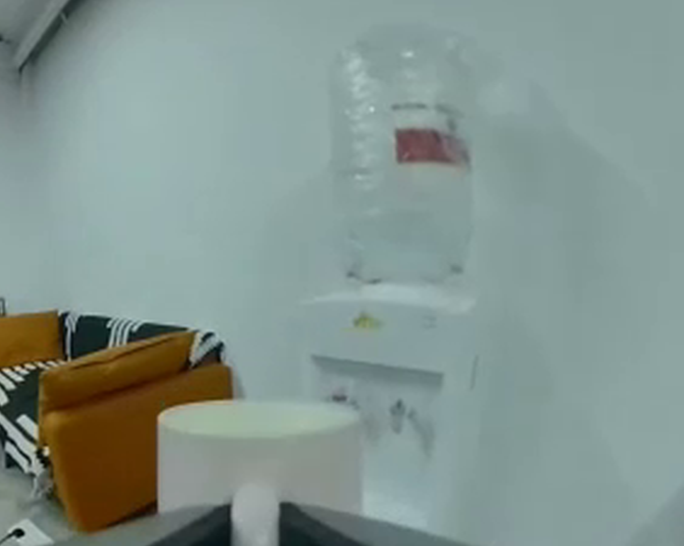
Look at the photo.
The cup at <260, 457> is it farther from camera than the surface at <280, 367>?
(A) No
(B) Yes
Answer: A
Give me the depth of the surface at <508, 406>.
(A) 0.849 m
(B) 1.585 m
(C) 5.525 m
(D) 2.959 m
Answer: A
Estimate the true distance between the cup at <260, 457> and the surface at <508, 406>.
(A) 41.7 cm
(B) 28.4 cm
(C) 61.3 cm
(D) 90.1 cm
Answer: D
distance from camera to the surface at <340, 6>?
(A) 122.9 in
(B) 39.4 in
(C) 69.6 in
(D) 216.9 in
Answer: B
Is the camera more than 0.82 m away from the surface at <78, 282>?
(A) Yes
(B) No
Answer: A
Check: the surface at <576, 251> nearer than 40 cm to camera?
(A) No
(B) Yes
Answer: A
